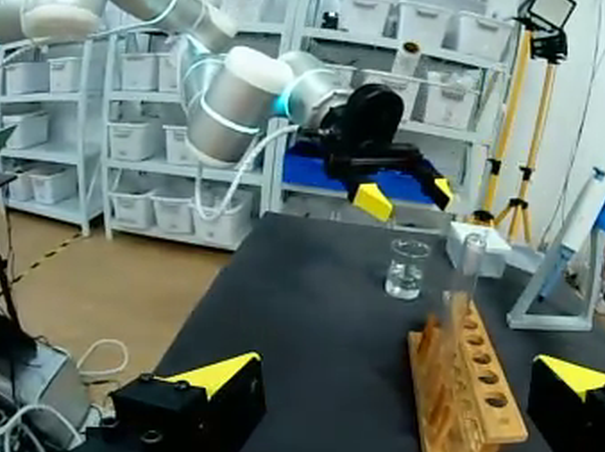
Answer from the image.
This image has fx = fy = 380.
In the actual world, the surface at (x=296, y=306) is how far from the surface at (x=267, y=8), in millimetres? 1971 millimetres.
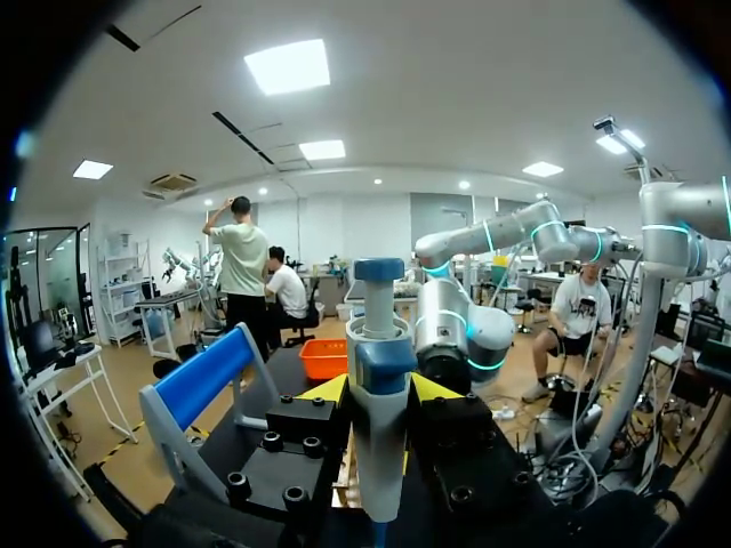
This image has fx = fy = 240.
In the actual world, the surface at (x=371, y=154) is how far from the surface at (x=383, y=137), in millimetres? 654 millimetres.
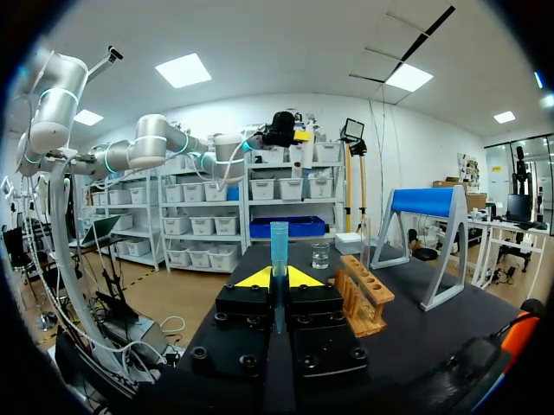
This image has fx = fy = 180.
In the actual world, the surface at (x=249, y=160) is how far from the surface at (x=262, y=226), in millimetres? 836 millimetres.
